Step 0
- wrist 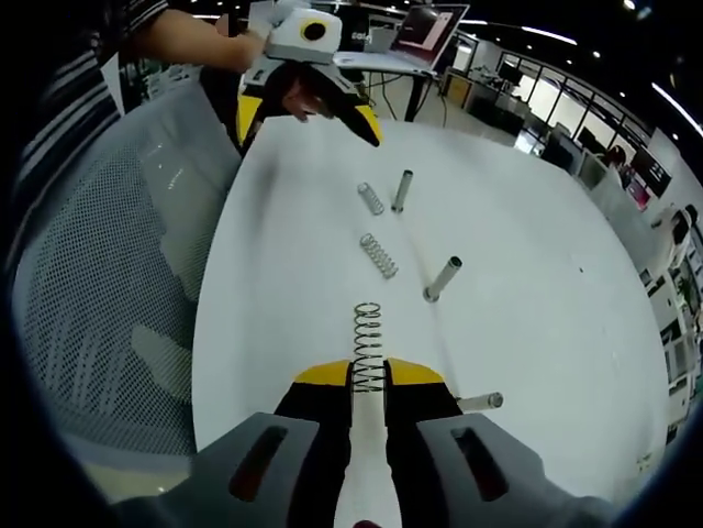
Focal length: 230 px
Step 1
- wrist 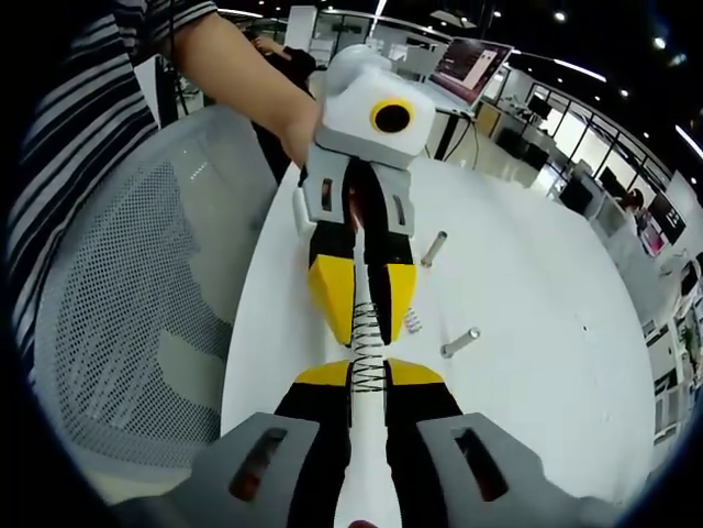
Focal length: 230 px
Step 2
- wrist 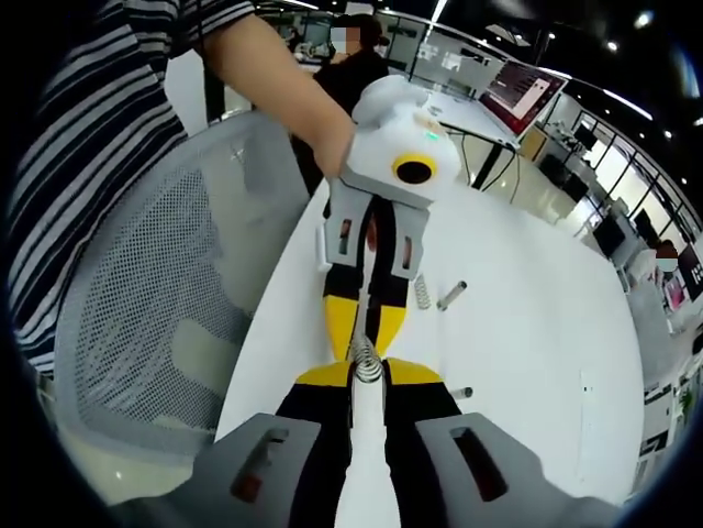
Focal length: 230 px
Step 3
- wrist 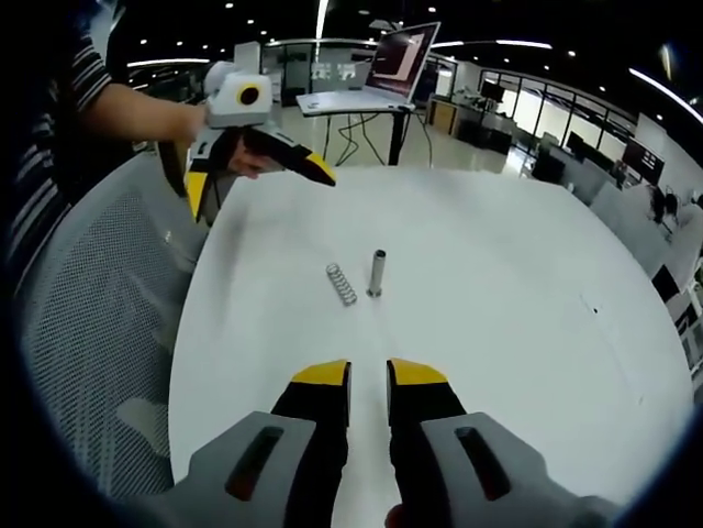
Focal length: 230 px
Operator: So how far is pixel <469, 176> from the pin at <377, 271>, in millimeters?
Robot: Approx. 490mm
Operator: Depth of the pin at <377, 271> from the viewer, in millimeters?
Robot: Approx. 222mm
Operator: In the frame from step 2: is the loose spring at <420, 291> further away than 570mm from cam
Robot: Nope
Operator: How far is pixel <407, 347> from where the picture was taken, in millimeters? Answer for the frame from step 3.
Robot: Approx. 205mm
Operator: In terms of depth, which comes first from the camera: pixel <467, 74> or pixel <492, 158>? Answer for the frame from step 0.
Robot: Pixel <492, 158>
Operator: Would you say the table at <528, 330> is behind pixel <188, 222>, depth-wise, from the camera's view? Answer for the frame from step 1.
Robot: Yep
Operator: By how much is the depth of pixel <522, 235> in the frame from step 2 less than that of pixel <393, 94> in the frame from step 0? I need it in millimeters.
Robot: 2485mm
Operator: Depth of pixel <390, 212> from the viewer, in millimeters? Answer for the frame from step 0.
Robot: Approx. 294mm
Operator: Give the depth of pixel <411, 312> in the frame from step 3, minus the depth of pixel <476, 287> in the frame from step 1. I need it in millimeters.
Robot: -68mm
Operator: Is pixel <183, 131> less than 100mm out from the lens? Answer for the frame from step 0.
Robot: Nope
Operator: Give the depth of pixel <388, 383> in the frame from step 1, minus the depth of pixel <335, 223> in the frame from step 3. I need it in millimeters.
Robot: -257mm
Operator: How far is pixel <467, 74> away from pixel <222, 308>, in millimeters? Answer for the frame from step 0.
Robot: Approx. 5653mm
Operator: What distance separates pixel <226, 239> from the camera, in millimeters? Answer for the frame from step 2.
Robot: Approx. 253mm
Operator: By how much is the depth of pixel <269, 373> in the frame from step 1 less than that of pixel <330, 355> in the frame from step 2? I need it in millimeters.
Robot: 49mm
